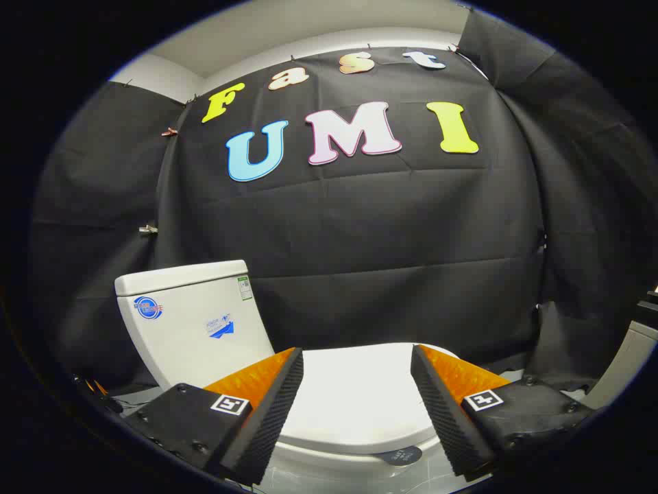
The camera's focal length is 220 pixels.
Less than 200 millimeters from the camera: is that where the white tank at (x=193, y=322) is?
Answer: no
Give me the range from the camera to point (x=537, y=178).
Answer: 585 millimeters
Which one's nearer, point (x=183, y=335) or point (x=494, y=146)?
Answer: point (x=183, y=335)
